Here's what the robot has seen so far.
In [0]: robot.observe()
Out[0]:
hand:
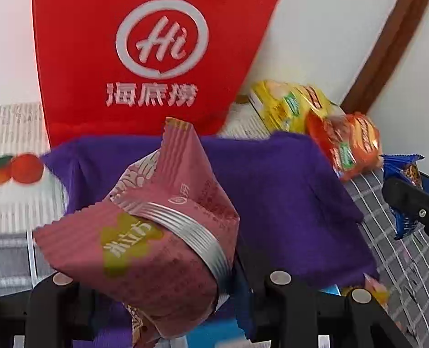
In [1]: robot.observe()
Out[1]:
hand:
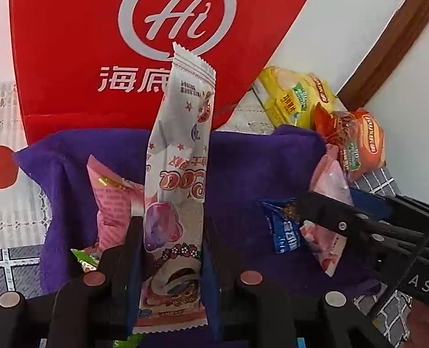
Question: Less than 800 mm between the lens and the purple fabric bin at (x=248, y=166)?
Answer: Yes.

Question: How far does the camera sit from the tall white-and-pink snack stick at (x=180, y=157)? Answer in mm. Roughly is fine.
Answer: 95 mm.

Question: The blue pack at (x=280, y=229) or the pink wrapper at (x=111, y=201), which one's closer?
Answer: The pink wrapper.

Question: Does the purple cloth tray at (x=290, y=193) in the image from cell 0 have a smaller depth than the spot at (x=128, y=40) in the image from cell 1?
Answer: No.

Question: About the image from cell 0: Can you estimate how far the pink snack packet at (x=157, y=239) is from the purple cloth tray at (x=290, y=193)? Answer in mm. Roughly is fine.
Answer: 311 mm.

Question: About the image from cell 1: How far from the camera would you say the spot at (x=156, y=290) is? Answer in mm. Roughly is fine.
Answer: 101 mm.

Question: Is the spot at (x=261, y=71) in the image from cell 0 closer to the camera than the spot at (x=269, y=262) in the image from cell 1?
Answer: No.

